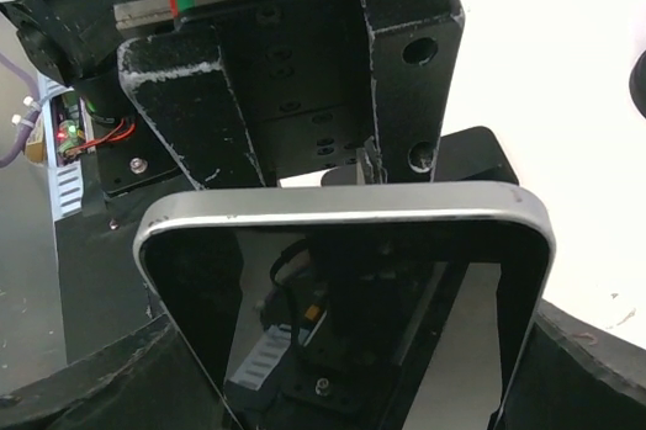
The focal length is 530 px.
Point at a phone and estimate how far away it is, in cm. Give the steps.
Location: (349, 293)
Edge pixels: (189, 344), (527, 334)
Apparent span = sqrt((527 - 189)^2 + (344 - 334)^2) = 338 px
Real span: about 6.8 cm
Depth = focal length * real span / apparent span = 530 * 6.8 / 338 = 10.7 cm
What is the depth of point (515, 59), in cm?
49.1
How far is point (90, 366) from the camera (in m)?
0.090
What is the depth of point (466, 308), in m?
0.102
